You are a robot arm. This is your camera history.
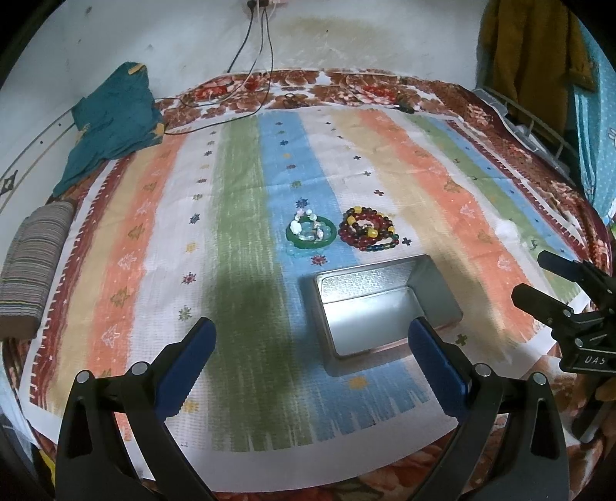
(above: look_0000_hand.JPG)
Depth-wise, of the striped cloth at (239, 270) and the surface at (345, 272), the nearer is the surface at (345, 272).
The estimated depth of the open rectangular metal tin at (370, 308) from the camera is 283 millimeters.
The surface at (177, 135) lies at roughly 585 millimeters from the camera.
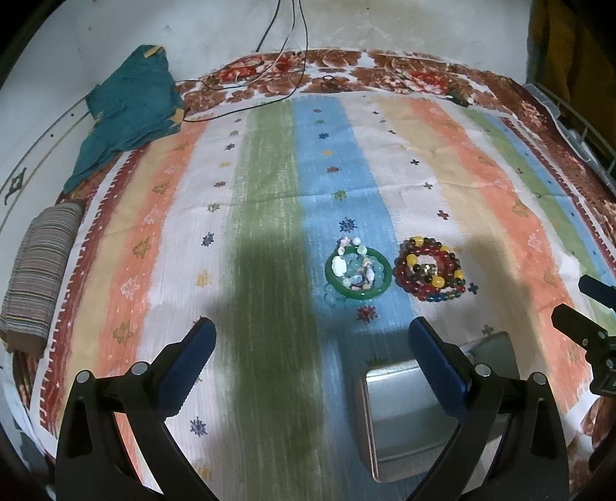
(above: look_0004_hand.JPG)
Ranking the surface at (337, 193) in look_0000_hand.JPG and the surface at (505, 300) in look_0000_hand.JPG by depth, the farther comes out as the surface at (337, 193) in look_0000_hand.JPG.
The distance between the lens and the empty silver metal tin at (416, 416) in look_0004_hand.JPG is 173 millimeters.
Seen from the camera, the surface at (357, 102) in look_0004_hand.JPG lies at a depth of 518 millimeters.
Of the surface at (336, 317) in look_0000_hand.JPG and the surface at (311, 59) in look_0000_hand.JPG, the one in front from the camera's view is the surface at (336, 317) in look_0000_hand.JPG.
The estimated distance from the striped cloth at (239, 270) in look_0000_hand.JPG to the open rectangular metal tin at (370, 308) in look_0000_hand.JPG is 179 millimeters.
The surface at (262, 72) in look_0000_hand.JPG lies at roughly 777 millimeters from the camera.
